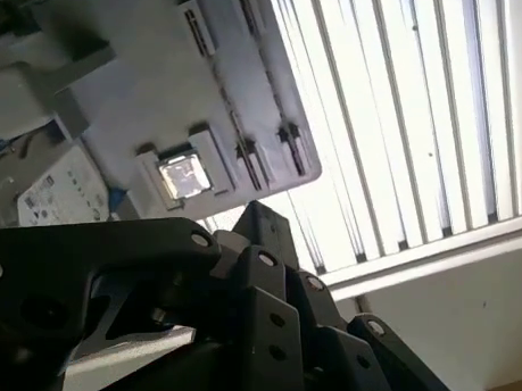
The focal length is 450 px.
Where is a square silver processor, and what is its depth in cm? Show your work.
Location: (185, 181)
Edges: (164, 184), (203, 168)
Span in the image = √((203 − 164)² + (184 − 168)²) = 42 px
True span ≈ 3.5 cm
Distance from the camera = focal length × true span ÷ span in the image = 450 × 3.5 ÷ 42 = 37.5 cm
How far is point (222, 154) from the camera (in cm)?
35.6
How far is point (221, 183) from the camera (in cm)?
36.5
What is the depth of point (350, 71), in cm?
33.2
